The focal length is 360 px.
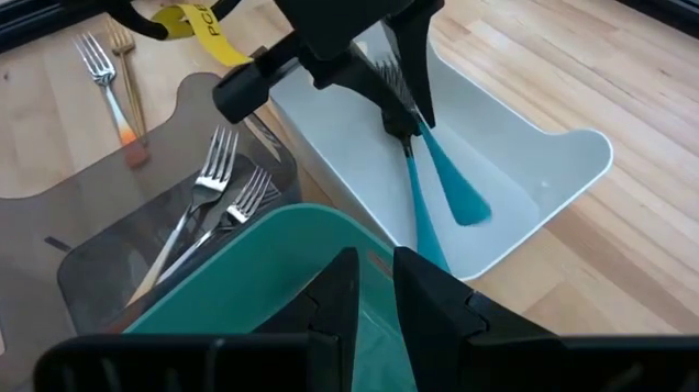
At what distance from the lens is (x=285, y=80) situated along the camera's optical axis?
268 millimetres

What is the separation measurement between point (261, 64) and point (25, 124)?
337 millimetres

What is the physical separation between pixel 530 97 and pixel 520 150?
0.104m

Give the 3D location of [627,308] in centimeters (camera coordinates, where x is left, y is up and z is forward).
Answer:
(-18.3, -7.4, 23.4)

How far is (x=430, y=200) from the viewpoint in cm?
28.4

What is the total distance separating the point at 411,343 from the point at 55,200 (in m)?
0.285

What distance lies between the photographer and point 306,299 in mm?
71

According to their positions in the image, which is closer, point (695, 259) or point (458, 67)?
point (695, 259)

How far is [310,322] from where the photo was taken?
0.202 feet

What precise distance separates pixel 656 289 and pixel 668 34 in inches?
11.23

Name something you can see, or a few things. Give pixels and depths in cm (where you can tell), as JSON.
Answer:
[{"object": "yellow tag", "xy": [201, 25]}, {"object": "teal-handled fork", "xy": [419, 202], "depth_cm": 27.3}]

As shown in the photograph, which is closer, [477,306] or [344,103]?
[477,306]

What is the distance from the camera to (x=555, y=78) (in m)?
0.346

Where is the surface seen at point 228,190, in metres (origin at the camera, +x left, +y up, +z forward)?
(0.104, 0.005, 0.306)

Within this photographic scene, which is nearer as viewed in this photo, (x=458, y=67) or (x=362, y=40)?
(x=362, y=40)

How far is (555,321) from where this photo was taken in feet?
0.763

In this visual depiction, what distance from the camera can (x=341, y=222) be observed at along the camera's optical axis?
193mm

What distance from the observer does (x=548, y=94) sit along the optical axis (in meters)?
0.336
